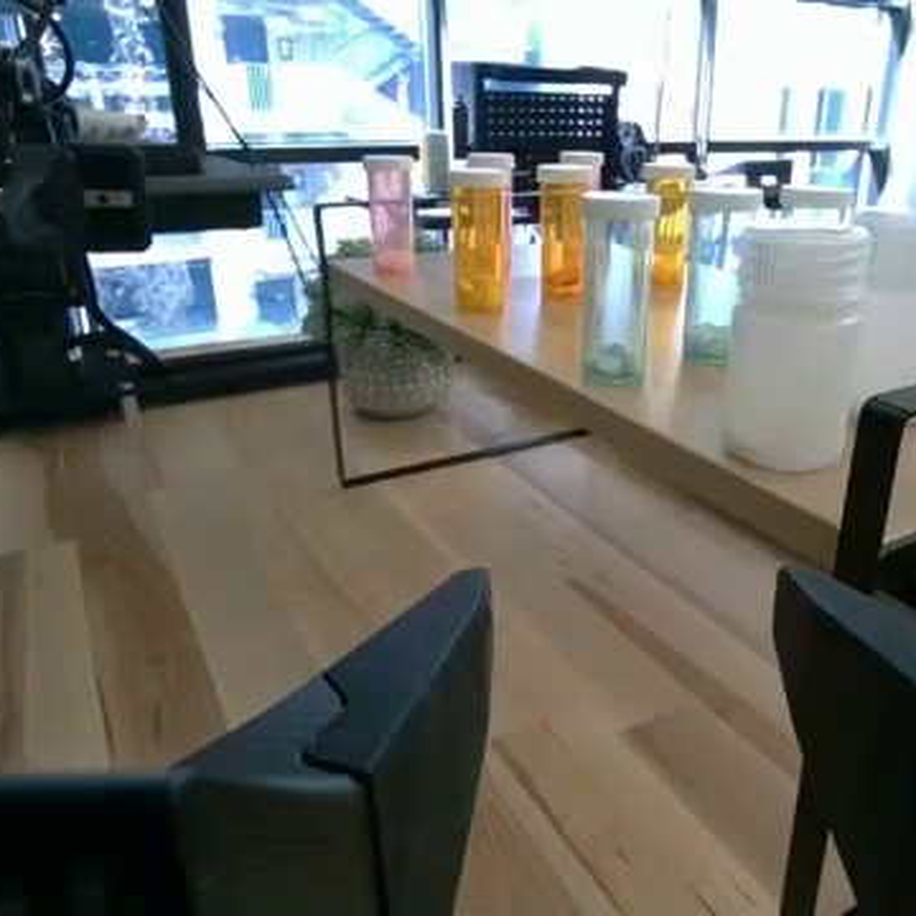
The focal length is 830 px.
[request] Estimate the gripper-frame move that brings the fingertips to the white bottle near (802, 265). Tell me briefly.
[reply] Estimate: 0.046 m right, 0.029 m up and 0.107 m forward.
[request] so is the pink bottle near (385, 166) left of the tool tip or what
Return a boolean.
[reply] True
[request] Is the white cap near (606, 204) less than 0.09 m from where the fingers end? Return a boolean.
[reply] False
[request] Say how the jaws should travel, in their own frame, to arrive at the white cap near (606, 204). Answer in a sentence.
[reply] The fingertips will meet the white cap near (606, 204) after a gripper-frame move of 0.001 m right, 0.039 m up and 0.175 m forward.
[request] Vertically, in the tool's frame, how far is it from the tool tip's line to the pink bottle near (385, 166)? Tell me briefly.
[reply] 0.048 m up.
